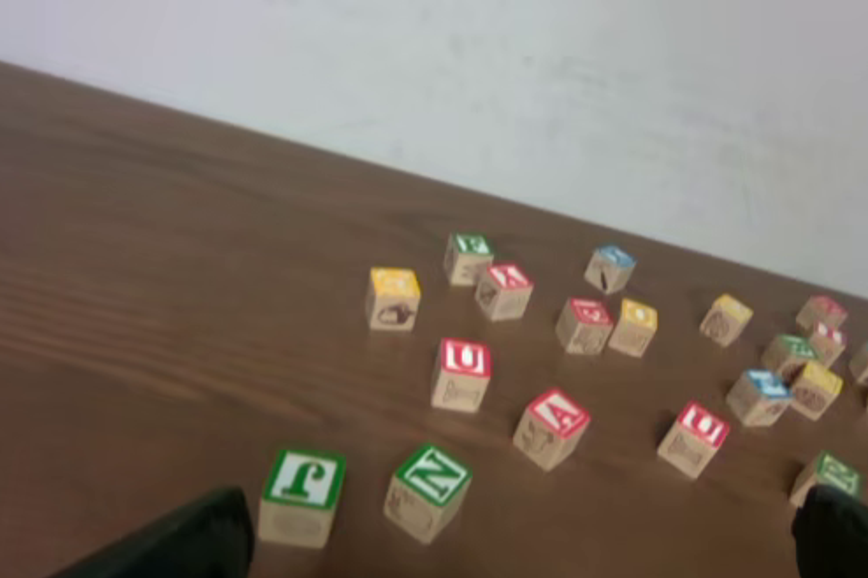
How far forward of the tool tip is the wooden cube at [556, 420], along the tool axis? The wooden cube at [556, 420] is 19.6 centimetres ahead.
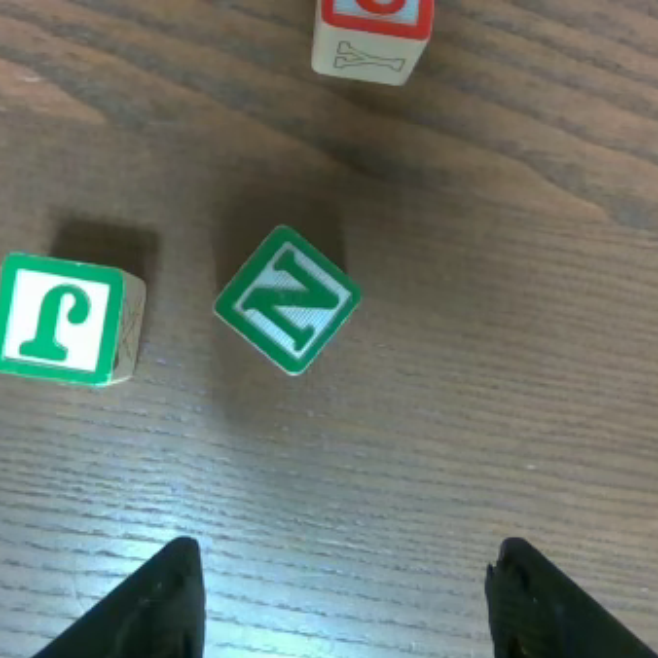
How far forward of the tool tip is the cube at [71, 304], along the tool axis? The cube at [71, 304] is 7.6 centimetres ahead.
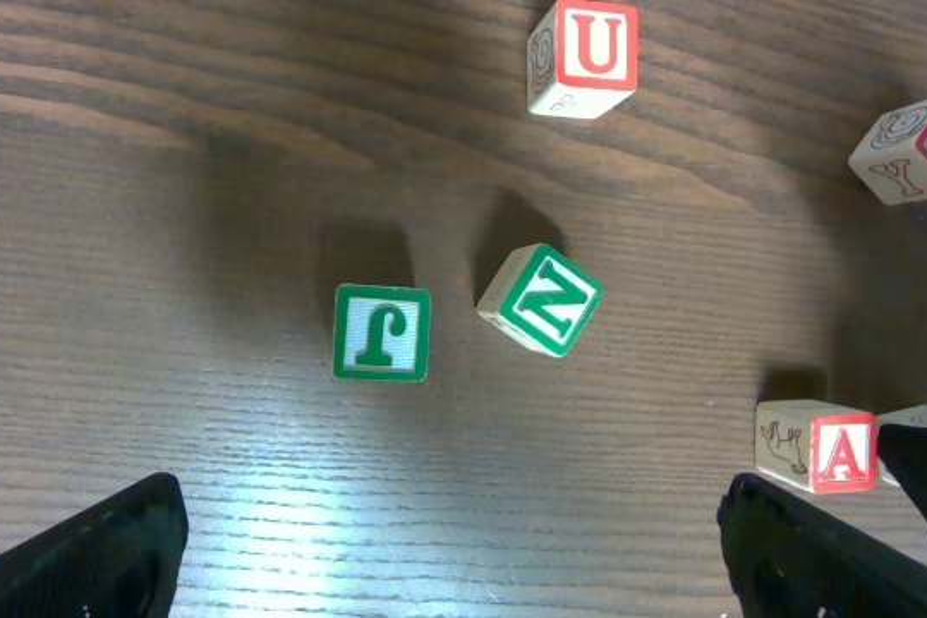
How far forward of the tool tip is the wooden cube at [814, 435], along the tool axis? The wooden cube at [814, 435] is 9.8 centimetres ahead.
